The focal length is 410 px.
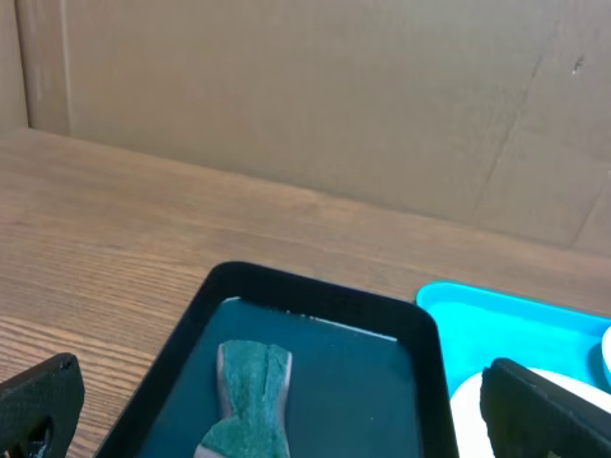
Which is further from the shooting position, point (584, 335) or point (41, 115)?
point (41, 115)

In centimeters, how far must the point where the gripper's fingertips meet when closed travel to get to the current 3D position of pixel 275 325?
25.9

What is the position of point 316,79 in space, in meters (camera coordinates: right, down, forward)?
(0.014, -0.203, 0.564)

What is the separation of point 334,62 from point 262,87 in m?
0.10

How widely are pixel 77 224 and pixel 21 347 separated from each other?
0.18 meters

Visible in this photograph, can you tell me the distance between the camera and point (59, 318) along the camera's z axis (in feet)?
1.03

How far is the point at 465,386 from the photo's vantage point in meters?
0.30

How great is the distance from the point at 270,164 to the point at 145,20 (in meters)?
0.27

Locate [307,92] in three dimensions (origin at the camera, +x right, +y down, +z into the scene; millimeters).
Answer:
(2, -189, 573)

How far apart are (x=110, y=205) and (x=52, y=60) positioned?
0.31 m

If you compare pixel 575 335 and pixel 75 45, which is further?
pixel 75 45

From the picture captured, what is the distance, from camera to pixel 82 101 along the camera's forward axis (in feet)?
2.07

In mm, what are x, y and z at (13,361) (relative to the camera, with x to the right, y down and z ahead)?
(-203, 92, 273)

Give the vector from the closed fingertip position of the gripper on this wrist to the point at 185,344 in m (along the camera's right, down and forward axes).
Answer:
(-0.081, 0.049, 0.199)

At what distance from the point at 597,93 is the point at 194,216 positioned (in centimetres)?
51.6

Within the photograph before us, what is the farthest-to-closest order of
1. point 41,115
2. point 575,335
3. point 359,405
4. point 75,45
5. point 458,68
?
point 41,115 → point 75,45 → point 458,68 → point 575,335 → point 359,405

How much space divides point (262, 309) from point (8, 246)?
0.26m

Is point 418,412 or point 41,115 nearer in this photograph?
point 418,412

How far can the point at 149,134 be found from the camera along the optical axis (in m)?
0.64

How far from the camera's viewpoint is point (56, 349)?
29.0 centimetres

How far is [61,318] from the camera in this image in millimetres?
316

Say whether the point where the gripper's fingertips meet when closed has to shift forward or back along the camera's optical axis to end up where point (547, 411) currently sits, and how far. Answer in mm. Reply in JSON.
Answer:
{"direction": "back", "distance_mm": 19}

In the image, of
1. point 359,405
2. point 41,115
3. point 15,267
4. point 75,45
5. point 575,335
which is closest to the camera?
point 359,405

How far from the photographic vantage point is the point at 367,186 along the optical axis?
2.033 ft

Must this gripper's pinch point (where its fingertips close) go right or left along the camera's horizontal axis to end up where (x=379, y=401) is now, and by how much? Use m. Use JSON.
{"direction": "right", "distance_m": 0.059}

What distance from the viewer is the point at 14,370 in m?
0.27

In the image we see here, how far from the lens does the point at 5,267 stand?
35.4 cm
